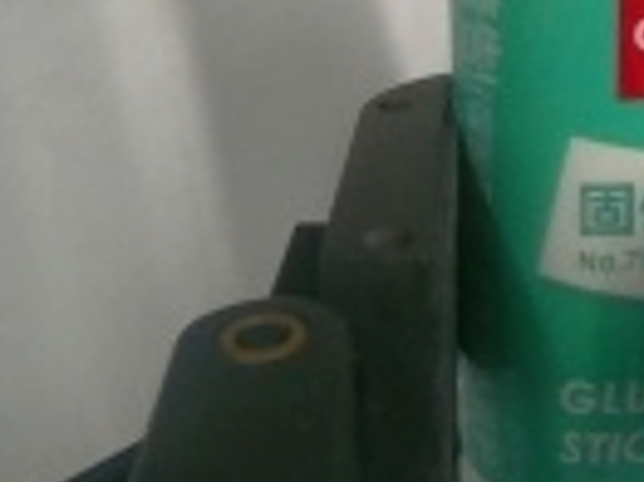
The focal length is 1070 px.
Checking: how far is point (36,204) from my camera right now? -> ~5.5in
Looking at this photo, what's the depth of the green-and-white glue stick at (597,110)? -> ~3.1in
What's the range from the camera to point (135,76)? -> ~5.7in
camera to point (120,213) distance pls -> ~5.5in
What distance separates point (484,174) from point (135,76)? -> ~2.7in
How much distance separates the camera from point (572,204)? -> ~3.3in
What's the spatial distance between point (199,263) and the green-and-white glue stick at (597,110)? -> ~2.8in
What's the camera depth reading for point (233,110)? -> ~5.7in
